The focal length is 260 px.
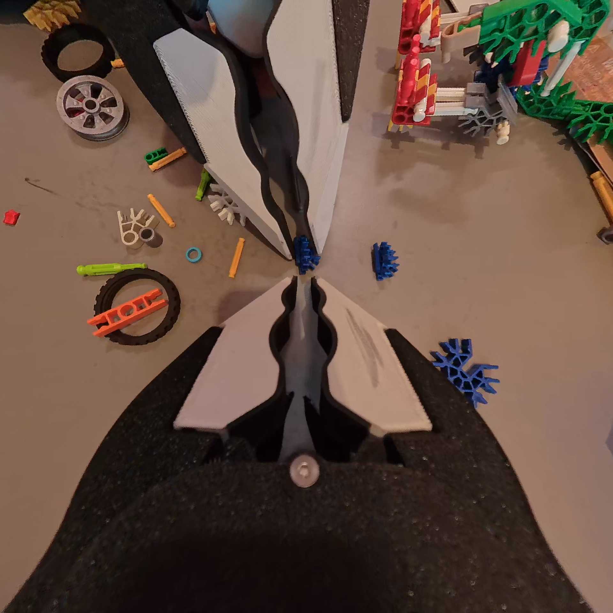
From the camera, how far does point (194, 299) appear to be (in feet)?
0.503

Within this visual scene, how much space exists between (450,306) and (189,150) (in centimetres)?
16.2

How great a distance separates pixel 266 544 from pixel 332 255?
140 mm

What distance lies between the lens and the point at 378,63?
0.187 meters

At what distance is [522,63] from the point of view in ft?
0.425

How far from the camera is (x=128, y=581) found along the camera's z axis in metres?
0.038

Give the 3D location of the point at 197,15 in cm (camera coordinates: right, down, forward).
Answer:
(-4.0, -10.7, 9.4)

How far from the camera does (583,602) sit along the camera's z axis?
4.0cm

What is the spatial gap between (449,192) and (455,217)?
1.8 centimetres

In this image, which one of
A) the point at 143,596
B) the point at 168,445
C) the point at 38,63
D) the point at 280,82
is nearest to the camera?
the point at 143,596

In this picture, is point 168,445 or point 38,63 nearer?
point 168,445

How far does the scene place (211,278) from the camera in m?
0.156

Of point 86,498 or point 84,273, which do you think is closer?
point 86,498

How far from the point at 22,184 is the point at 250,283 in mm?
160

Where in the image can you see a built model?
(497,66)

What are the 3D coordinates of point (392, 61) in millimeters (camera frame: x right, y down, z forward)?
(63, -179, 188)

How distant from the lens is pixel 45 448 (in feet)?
0.447

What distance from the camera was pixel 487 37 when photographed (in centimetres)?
11.2
